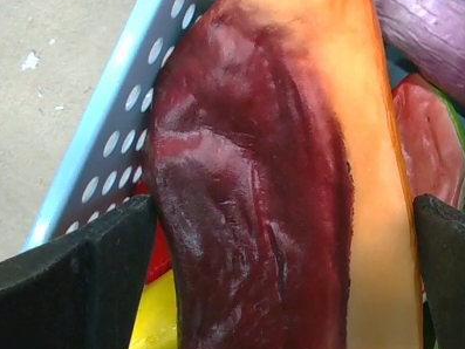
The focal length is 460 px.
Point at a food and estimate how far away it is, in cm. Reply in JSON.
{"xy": [274, 170], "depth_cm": 13.1}
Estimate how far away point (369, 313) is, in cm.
13.3
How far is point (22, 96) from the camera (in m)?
0.20
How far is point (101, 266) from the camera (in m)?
0.11
